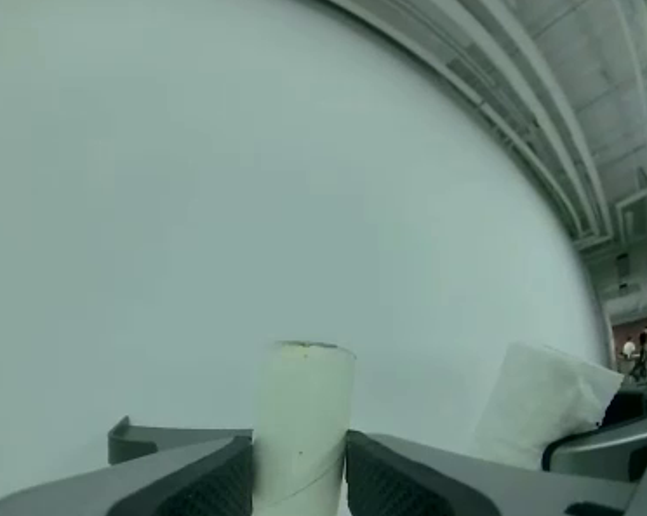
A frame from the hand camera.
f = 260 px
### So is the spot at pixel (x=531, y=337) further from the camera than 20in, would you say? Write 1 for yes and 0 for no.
1

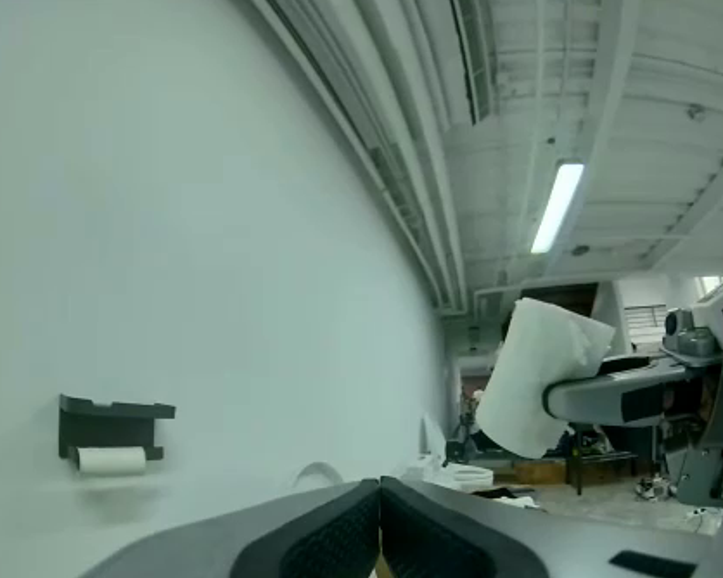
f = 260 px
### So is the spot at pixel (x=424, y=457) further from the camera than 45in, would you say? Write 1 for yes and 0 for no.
1

